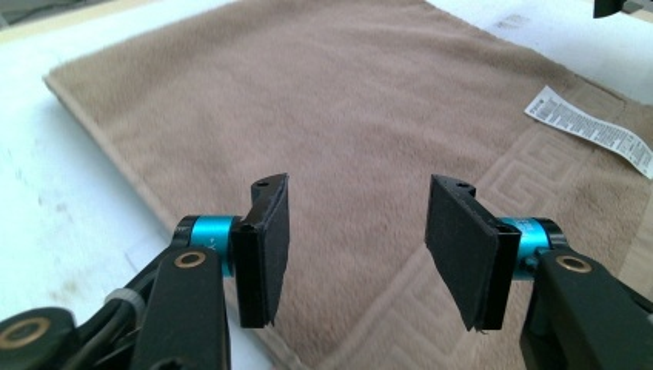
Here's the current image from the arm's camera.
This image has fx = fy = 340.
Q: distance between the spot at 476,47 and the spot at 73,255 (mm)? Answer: 359
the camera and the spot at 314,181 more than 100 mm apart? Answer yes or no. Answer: yes
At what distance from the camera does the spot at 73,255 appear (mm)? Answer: 175
